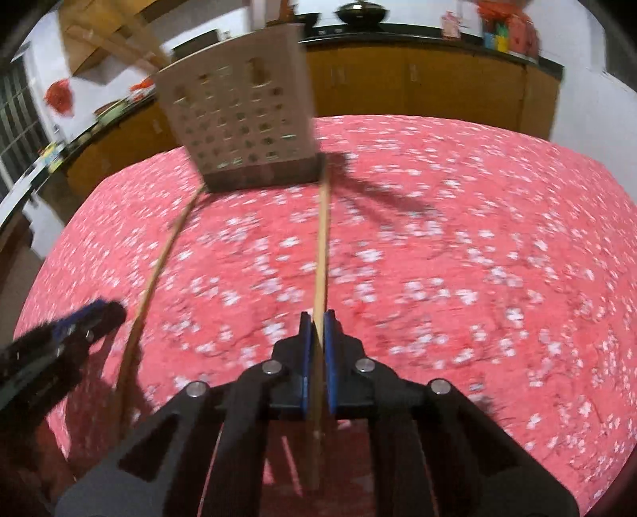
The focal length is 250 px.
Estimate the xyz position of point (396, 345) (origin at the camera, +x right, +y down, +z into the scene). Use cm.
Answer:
(4.1, 4.5, 11.6)

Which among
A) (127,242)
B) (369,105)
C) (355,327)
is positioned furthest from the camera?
(369,105)

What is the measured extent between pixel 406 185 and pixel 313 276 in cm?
11.8

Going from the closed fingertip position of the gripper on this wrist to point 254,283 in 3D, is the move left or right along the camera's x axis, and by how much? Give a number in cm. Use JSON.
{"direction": "left", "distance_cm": 4.2}

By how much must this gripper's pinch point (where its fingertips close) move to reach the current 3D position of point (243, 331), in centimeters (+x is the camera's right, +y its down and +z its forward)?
(-4.5, 0.6, 0.5)

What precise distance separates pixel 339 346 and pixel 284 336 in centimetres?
4.7

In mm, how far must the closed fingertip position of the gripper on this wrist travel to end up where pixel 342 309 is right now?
16

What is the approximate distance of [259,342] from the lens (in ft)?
0.423

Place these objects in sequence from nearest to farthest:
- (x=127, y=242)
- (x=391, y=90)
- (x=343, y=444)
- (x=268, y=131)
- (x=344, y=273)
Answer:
1. (x=343, y=444)
2. (x=344, y=273)
3. (x=268, y=131)
4. (x=127, y=242)
5. (x=391, y=90)

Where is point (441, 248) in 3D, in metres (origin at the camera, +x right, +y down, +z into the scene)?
(0.082, -0.007, 0.149)

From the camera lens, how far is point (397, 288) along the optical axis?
0.449ft

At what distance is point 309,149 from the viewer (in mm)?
195

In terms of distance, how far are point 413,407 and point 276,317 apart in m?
0.093

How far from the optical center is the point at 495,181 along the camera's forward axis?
0.187 m

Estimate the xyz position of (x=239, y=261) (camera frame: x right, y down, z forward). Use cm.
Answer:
(-5.5, 0.1, 16.8)

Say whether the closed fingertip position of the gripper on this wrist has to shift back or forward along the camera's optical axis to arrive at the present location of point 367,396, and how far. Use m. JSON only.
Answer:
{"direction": "back", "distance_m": 0.061}

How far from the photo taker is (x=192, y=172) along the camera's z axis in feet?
0.933

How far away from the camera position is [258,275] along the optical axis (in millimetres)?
158

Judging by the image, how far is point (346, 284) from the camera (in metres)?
0.144

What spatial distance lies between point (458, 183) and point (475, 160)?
2.54 inches

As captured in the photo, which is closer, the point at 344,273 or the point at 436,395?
the point at 436,395

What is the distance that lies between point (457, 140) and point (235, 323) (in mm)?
312

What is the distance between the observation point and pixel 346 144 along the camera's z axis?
0.837ft

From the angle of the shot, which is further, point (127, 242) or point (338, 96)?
point (338, 96)

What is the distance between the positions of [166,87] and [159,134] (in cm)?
157.1

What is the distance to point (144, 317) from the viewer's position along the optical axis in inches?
5.86

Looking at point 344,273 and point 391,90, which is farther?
point 391,90
